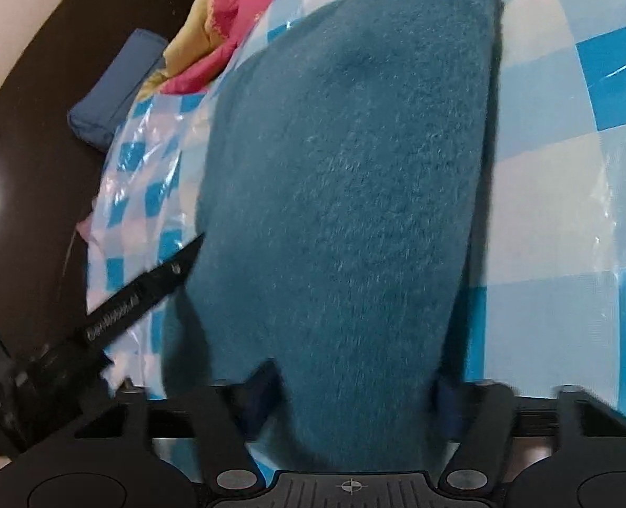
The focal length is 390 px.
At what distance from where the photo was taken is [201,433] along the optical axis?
7.0cm

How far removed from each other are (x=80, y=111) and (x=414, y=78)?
3.170 feet

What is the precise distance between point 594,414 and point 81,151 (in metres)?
1.086

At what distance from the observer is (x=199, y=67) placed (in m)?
0.692

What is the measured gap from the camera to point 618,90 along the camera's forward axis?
0.111m

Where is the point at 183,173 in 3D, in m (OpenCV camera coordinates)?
(-0.177, -0.110, 0.510)

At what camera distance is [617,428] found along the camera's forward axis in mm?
58

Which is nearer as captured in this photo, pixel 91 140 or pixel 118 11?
pixel 91 140

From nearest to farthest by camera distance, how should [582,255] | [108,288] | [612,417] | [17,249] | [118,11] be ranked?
[612,417] < [582,255] < [108,288] < [17,249] < [118,11]

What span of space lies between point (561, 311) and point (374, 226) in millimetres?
72

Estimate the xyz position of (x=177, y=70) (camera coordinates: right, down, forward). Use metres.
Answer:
(-0.281, -0.372, 0.705)

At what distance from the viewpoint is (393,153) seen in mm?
133

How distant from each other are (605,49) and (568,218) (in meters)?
0.084

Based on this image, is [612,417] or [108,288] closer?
[612,417]

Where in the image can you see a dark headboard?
[11, 144]

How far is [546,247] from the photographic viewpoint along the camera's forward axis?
12.6 centimetres

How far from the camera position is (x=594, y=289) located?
10.7 cm

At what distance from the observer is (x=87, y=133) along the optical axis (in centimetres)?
83.0
